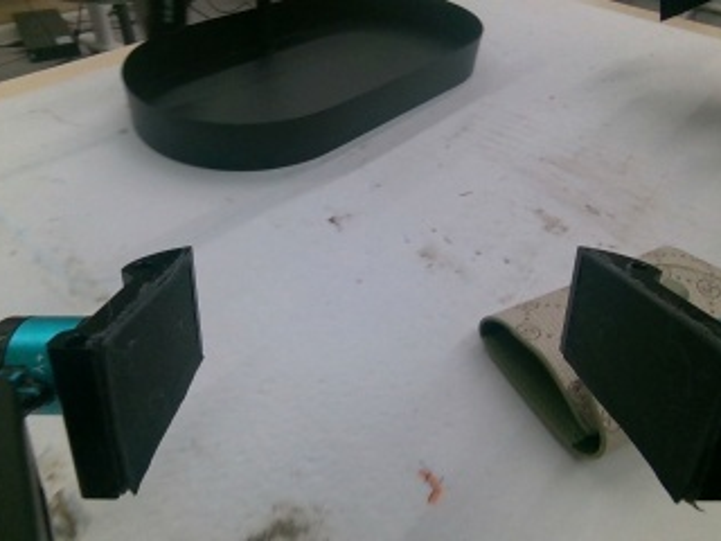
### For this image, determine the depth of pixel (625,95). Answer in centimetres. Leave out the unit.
39.6

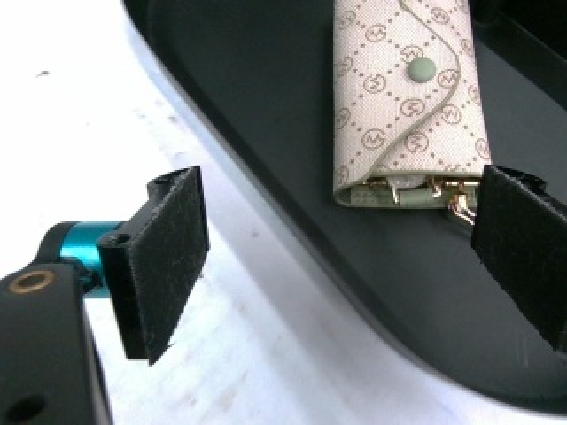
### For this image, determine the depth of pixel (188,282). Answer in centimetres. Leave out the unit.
9.7

